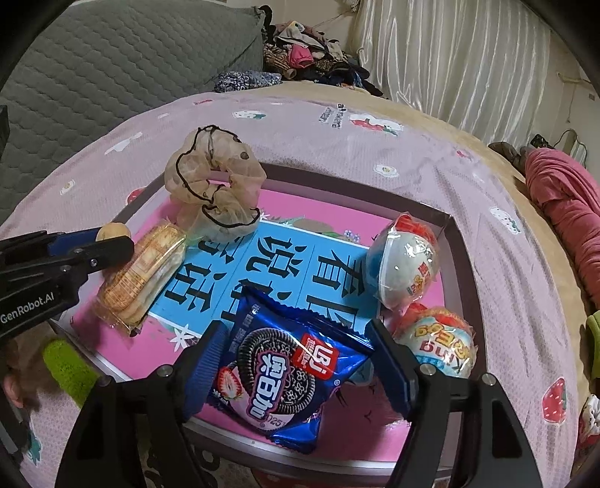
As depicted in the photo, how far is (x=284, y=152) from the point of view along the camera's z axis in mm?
278

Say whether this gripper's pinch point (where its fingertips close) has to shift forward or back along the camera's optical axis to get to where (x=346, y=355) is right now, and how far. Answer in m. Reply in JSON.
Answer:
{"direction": "back", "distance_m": 0.034}

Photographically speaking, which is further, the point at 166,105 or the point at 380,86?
the point at 380,86

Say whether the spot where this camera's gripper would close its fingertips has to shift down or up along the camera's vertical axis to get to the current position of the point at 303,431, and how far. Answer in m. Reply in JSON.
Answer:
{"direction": "down", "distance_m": 0.043}

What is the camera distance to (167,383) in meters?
0.06

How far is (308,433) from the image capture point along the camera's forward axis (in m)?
0.09

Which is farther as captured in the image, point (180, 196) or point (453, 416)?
point (180, 196)

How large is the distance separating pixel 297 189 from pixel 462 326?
191mm

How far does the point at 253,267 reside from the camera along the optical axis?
0.555ft

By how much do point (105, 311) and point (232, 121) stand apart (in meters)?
0.39

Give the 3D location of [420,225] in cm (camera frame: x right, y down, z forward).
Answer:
(8.6, -2.6, 14.6)

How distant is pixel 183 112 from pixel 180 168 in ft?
1.40

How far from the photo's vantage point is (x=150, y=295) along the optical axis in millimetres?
132

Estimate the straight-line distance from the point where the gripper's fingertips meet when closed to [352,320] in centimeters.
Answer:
4.1

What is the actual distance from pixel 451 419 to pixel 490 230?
261 millimetres

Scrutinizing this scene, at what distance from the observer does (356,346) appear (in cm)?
9.6

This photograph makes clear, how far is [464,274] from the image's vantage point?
0.16 meters

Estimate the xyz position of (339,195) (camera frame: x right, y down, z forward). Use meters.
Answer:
(0.041, -0.067, 0.221)

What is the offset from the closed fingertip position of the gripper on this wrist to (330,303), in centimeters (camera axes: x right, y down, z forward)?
(2.1, -0.8, 2.7)

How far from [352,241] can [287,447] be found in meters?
0.16

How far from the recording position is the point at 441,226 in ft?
0.67

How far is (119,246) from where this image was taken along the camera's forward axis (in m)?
0.12

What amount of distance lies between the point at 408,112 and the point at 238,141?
102.7cm

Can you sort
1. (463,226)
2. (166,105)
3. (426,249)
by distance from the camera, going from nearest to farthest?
(426,249)
(463,226)
(166,105)

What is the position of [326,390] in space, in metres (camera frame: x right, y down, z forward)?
(0.012, 0.056, 0.089)

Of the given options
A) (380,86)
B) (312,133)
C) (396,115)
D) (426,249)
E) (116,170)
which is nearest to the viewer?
(426,249)

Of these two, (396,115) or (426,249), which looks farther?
(396,115)
